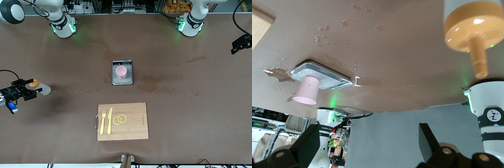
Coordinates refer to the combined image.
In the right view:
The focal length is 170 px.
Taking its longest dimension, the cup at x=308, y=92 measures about 10.0 cm.
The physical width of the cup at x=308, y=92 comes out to 6.2 cm.
